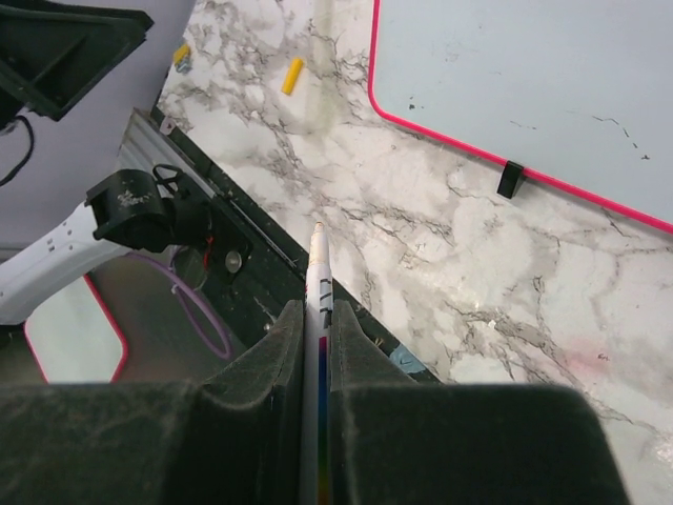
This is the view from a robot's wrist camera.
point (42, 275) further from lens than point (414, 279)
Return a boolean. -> true
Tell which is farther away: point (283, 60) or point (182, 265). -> point (182, 265)
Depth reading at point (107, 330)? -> 0.726 m
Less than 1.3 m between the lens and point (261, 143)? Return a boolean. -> true
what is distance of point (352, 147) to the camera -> 0.442 m
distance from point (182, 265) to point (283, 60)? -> 0.326 m
